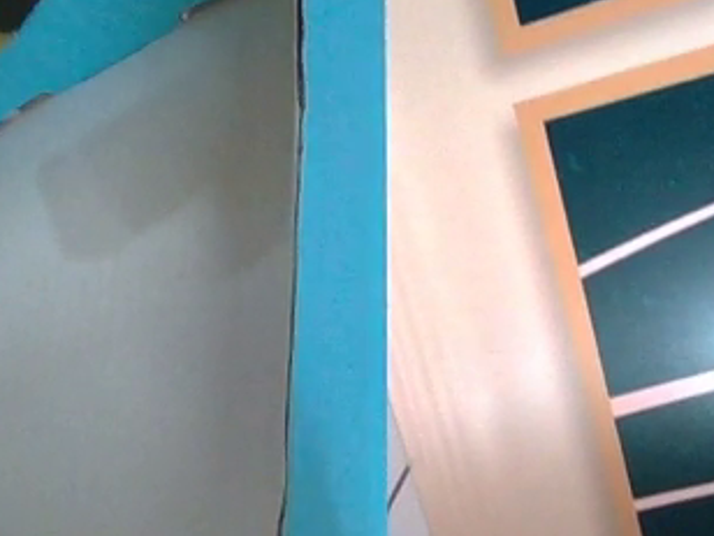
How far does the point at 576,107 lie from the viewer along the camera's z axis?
1.409 feet

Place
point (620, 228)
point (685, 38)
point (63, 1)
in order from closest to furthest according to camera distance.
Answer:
point (63, 1), point (685, 38), point (620, 228)

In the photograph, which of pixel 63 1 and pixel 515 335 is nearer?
pixel 63 1

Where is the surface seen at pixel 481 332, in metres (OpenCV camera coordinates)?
(0.062, 0.033, 0.468)

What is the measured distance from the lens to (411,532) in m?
0.483

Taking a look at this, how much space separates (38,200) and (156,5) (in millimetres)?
49

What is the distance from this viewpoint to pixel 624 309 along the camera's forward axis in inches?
17.56

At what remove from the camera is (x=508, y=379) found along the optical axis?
0.471m

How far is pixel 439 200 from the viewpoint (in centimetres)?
45.7

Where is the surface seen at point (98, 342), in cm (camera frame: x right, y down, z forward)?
(-5.1, 1.5, 17.7)

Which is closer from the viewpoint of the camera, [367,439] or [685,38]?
[367,439]

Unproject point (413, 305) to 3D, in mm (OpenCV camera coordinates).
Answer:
(29, 20, 475)

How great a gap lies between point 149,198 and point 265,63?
0.035m

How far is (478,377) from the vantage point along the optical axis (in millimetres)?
474

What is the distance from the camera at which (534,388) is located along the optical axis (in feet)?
1.537

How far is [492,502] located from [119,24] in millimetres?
369

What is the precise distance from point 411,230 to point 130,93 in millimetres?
279

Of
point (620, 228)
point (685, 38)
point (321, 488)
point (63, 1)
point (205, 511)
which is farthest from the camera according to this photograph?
point (620, 228)

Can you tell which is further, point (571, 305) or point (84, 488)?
point (571, 305)

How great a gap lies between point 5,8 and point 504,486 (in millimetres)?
416

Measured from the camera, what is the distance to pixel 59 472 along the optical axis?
0.552 feet

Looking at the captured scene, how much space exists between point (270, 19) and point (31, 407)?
0.297 feet

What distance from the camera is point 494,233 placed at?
454 millimetres
